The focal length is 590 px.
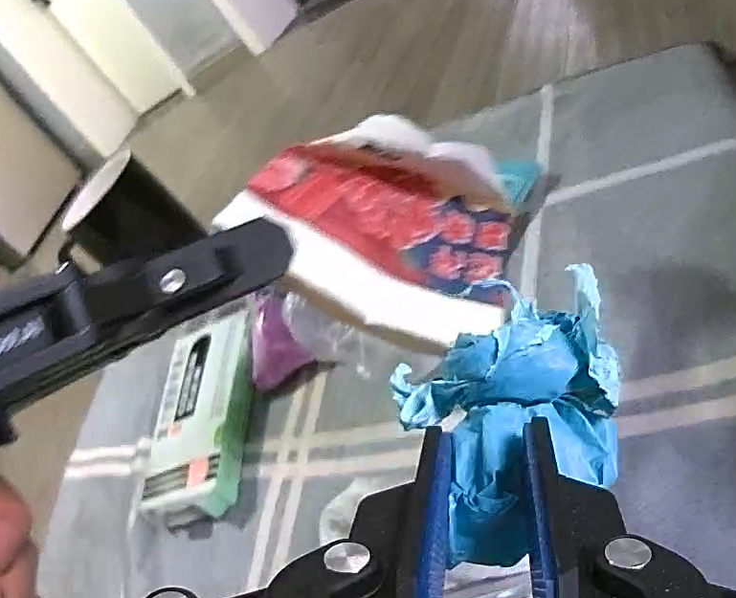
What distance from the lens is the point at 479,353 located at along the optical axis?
13.2 centimetres

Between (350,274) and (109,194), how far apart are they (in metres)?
0.294

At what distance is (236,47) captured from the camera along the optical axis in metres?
2.100

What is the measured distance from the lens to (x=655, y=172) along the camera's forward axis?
250mm

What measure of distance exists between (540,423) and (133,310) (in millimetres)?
95

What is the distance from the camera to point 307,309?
0.841ft

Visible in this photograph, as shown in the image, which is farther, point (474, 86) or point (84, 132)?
point (84, 132)

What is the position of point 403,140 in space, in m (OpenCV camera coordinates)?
(0.011, -0.054, 0.197)

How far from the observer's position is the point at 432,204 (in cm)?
19.8

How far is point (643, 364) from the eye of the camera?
199 millimetres

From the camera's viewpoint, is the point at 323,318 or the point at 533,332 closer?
the point at 533,332

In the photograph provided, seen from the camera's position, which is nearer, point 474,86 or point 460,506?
point 460,506

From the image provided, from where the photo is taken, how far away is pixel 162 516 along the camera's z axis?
299mm

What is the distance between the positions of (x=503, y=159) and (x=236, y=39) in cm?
205.1

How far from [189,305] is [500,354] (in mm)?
82

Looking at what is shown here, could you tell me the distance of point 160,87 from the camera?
267.9 centimetres

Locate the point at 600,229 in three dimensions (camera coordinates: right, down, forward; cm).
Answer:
(10.5, -3.2, 25.2)

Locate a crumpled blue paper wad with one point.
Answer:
[518, 404]
